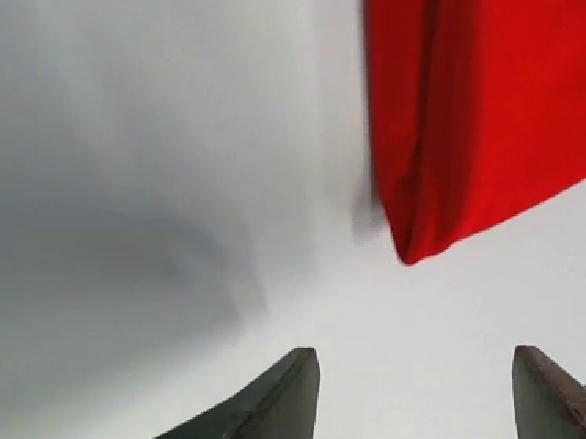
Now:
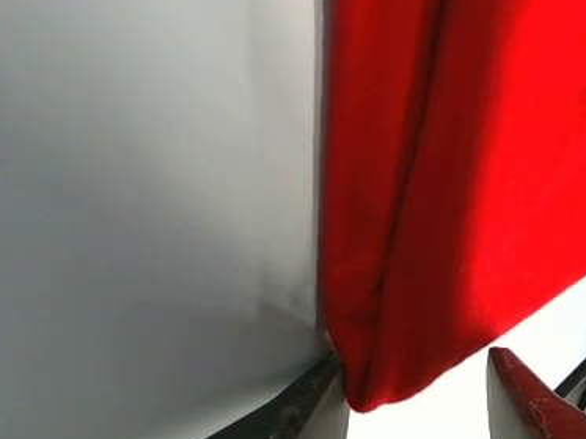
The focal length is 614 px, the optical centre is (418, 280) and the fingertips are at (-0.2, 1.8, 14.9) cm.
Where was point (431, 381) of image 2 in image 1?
[462, 237]
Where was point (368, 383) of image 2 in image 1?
[411, 239]
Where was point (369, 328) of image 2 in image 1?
[411, 193]
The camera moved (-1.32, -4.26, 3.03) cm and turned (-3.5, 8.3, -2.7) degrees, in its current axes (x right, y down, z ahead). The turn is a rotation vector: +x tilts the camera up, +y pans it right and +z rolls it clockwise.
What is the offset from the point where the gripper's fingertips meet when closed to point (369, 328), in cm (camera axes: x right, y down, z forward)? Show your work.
In image 1: (411, 193)
Lens distortion: small
Without the rotation = (411, 193) rotated by (3.5, -8.3, 2.7) degrees = (326, 151)
Shift in y = 151 - 328 = -177 px
Pixels from centre = 151 - 280 = -129 px
Depth = (focal length × move down - pixels from centre × move ahead) / shift = (614 × (-4.26) - (-129) × 3.03) / (-177) = (-2615.64 - (-390.87)) / (-177) = -2224.77 / (-177) = 12.6 cm
Right of the camera = (x - centre x) × depth / focal length = (369 - 418) × 12.6 / 614 = -1.0 cm
Down from the camera = (y - centre y) × depth / focal length = (328 - 280) × 12.6 / 614 = 1.0 cm
Offset = (right, down, depth) - fingertips = (-1.0, 1.0, 12.6) - (-0.2, 1.8, 14.9) = (-0.8, -0.8, -2.3) cm
Between the fingers? no
